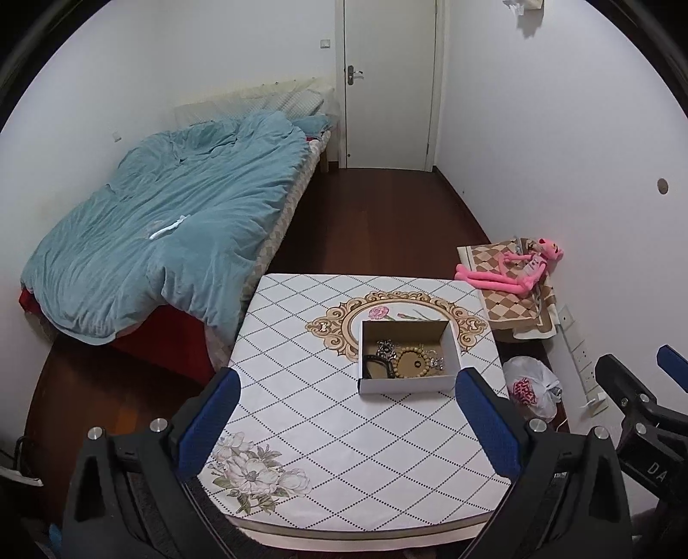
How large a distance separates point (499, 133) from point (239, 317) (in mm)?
1557

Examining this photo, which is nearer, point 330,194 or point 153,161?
point 153,161

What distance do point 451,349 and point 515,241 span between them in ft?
2.976

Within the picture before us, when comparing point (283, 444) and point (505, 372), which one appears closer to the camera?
point (283, 444)

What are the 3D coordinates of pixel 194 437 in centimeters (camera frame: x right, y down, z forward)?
(-5.0, 4.8, 6.7)

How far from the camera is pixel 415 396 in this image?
450mm

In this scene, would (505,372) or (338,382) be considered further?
(505,372)

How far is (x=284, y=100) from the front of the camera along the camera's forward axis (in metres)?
1.756

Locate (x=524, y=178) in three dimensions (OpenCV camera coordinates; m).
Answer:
(0.859, -0.552, 0.974)

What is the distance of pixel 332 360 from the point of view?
0.506 metres

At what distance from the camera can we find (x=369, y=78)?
1.722m

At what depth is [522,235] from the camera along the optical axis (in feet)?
3.491

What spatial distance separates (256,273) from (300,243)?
84.9 cm

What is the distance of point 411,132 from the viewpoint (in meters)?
2.086

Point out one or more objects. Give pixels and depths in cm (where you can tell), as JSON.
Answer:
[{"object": "teal duvet", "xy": [164, 241], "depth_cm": 49.8}, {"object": "shut door", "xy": [387, 82], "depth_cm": 173.9}, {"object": "white plastic bag", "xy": [529, 387], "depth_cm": 67.4}, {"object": "wooden bead bracelet", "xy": [412, 363]}, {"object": "pink plush toy", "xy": [527, 282], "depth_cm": 80.5}, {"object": "small white cardboard box", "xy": [406, 384], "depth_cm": 41.9}]

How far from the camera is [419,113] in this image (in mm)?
1931

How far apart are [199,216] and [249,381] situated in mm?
429

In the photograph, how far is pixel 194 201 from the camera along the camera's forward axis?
79.4 cm
